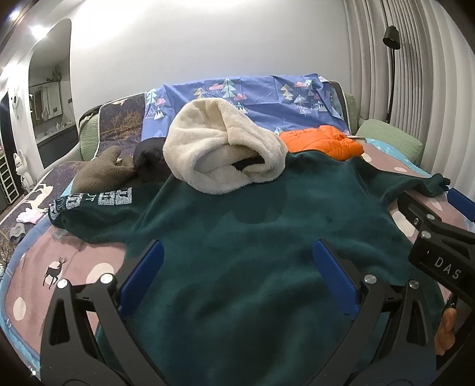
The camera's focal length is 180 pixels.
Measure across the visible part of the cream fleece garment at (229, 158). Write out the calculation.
Actual span ≈ 25.2 cm
Edges: (173, 119), (264, 182)
Span in pixels = √((264 - 173)² + (182 - 119)²) = 111 px
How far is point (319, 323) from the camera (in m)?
0.160
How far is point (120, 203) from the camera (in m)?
0.371
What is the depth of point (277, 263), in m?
0.252
